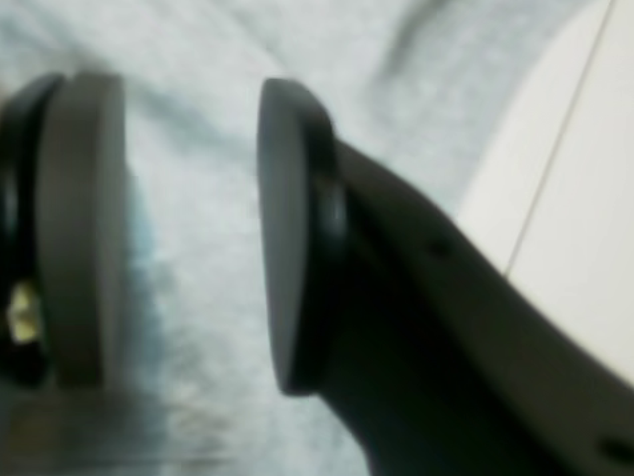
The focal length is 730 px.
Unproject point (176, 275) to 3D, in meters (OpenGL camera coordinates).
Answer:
(-0.034, -0.009, -0.175)

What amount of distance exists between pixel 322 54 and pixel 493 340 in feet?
0.422

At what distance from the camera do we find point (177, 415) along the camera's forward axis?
17.7cm

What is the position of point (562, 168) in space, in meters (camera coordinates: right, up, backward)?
(0.069, 0.021, -0.227)

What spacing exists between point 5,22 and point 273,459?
123 mm

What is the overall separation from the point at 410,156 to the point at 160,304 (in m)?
0.078

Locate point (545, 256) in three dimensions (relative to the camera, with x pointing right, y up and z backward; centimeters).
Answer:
(6.4, -0.5, -22.8)

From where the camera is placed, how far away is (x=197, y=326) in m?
0.178

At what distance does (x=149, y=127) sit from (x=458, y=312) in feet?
0.365

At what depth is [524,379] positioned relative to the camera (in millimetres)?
67

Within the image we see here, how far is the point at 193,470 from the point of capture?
180 mm

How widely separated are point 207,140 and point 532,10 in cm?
10.3

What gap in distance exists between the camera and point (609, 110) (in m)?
0.233

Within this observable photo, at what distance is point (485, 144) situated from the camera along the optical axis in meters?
0.214

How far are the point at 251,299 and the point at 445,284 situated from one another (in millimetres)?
110

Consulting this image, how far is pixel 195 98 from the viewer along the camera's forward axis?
17.1 cm

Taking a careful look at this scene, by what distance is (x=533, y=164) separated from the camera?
222 millimetres

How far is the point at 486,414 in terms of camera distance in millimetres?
66
